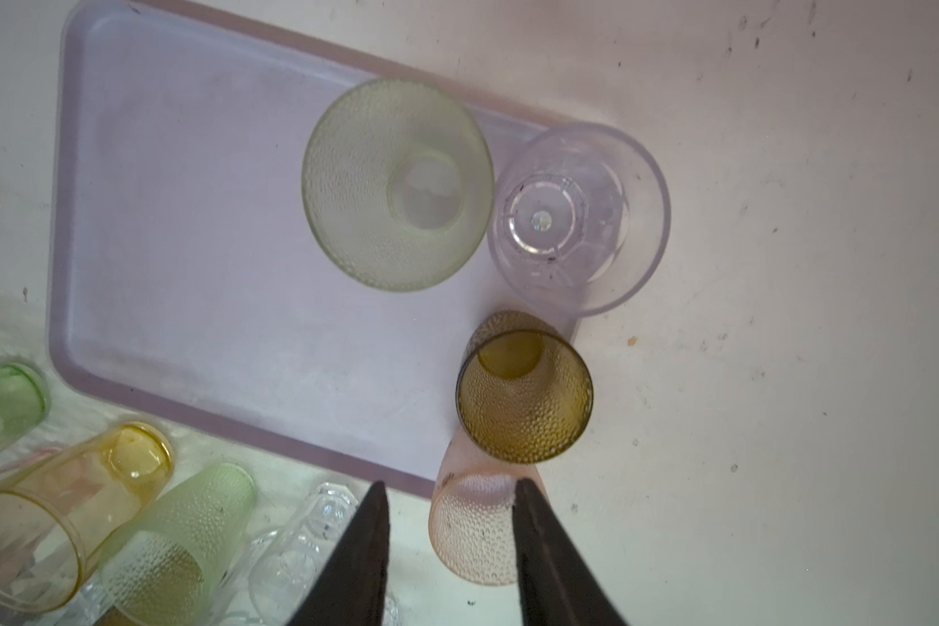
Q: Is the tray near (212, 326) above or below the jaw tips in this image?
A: above
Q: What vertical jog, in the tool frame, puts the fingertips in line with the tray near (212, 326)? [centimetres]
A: 7.0 cm down
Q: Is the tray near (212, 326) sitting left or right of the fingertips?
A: left
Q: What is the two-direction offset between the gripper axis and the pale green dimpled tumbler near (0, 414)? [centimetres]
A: 33.9 cm to the left, then 12.0 cm down
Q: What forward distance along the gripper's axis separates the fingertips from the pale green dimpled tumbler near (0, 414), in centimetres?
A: approx. 14.9 cm
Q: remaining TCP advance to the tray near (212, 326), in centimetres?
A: approx. 18.6 cm
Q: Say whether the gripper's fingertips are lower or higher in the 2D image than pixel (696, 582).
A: higher
